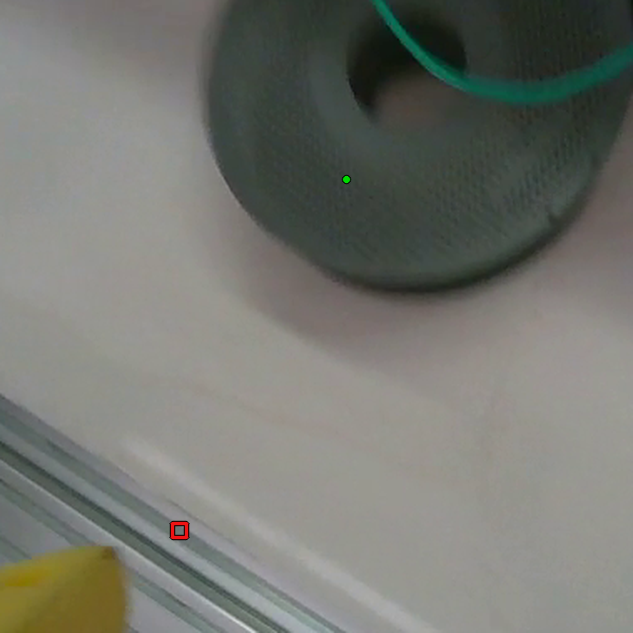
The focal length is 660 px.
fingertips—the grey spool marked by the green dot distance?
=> 24 cm
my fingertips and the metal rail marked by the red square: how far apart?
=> 31 cm
